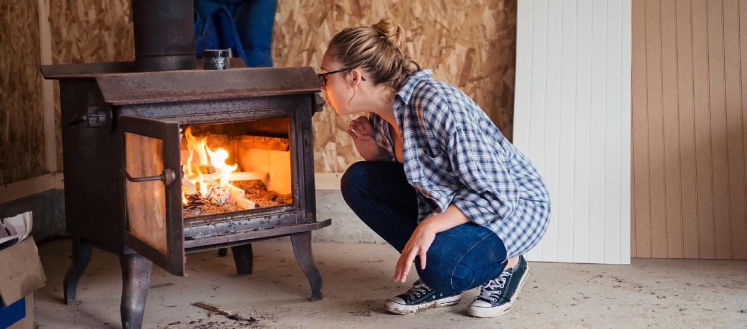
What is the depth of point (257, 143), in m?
2.717
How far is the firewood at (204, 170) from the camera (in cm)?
263.9
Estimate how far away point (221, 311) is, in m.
2.508
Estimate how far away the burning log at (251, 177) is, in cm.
275.4
